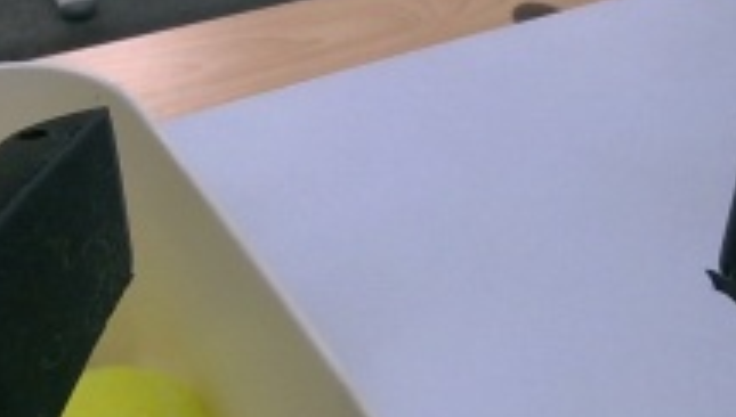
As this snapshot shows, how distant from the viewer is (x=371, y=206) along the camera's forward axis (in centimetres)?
37.8

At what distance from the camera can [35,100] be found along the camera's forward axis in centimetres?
20.7

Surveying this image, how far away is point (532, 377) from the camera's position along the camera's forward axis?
12.83 inches

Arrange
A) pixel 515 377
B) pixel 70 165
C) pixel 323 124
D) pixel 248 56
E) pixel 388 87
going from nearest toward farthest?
pixel 70 165, pixel 515 377, pixel 323 124, pixel 388 87, pixel 248 56

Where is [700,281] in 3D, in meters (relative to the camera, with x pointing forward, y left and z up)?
(0.380, -0.172, -0.038)

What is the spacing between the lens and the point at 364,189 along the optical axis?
1.262 feet

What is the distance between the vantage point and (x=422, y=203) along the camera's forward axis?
0.385m

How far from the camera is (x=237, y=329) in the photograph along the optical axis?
19.1 centimetres

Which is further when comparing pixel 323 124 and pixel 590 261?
pixel 323 124

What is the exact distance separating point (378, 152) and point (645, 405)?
0.605 feet

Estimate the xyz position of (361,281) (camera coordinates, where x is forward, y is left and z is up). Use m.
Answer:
(0.346, 0.003, -0.034)

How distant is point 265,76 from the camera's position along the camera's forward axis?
472 millimetres

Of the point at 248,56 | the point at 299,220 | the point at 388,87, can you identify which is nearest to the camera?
the point at 299,220

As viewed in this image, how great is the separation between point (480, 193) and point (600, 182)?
0.074 meters

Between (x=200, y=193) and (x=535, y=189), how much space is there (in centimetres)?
26.3

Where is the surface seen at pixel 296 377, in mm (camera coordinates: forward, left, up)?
(169, 16, -39)

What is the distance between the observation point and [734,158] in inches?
17.81

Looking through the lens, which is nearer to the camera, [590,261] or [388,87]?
[590,261]

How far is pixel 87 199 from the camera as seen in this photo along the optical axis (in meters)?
0.090

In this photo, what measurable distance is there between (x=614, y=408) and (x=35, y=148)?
0.293m

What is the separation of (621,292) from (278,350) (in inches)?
9.59

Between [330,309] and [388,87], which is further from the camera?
[388,87]

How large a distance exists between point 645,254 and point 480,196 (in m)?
0.091
